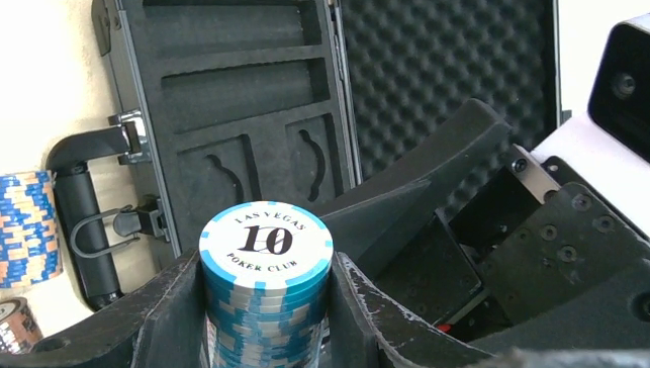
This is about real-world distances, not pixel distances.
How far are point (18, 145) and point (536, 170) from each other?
29.9 cm

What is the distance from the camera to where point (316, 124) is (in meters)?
0.420

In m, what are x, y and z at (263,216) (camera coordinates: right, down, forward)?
(-0.020, 0.011, 0.140)

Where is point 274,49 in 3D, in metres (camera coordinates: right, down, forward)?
(-0.043, -0.113, 0.364)

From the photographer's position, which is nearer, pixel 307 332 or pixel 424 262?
pixel 307 332

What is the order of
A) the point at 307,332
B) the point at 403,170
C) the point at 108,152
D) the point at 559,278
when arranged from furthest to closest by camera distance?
the point at 108,152
the point at 403,170
the point at 559,278
the point at 307,332

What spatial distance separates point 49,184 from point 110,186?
58mm

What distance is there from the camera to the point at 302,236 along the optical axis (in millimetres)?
133

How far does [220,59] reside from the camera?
12.72 inches

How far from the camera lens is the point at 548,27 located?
43.5 centimetres

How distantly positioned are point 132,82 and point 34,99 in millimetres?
69

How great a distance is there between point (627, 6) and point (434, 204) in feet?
2.225

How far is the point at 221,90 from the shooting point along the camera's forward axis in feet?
1.143

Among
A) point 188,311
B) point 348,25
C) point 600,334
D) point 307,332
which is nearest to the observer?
point 307,332

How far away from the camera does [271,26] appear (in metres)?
0.387

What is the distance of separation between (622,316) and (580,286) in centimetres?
2.6

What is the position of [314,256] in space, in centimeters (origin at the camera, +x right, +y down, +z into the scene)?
(-0.3, 2.1, 12.6)

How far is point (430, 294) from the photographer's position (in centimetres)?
19.3

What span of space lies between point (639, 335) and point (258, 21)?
342 mm

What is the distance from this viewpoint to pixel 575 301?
0.442 feet

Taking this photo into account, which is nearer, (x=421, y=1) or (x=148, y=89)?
(x=148, y=89)

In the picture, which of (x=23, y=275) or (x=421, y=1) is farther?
(x=421, y=1)

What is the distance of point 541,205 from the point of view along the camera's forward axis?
6.83 inches
